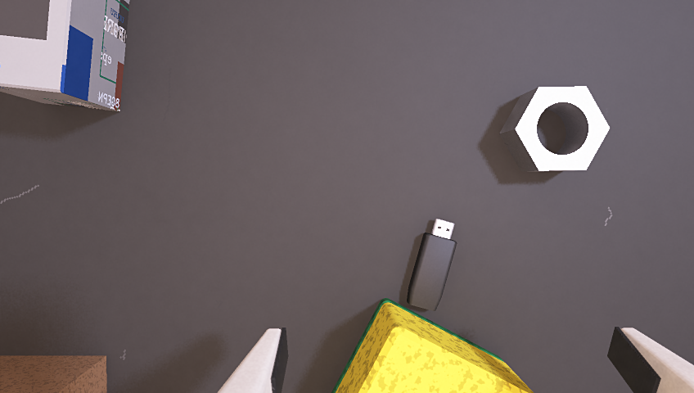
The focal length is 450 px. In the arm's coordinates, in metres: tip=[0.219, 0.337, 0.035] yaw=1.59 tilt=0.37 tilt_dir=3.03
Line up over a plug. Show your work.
Plug: pixel (432, 266)
Spot straight below the gripper: (418, 301)
Offset right in the image ~ 0.005 m
Offset up in the image ~ 0.014 m
Image right, in the arm's axes = (cos(yaw), sin(yaw)) = (cos(1.59), sin(1.59)) = (-0.019, 1.000)
Image up, in the arm's axes = (-sin(yaw), cos(yaw)) = (-1.000, -0.019)
Move = offset right * image right + offset up * image up = 0.005 * (-0.019, 1.000) + 0.014 * (-1.000, -0.019) = (-0.014, 0.005) m
Target = tip + move = (0.219, 0.337) + (-0.014, 0.005) = (0.205, 0.342) m
Distance to move = sqrt((-0.014)**2 + 0.005**2) = 0.015 m
Already lined up (within 0.02 m)? 0.015 < 0.02, so yes
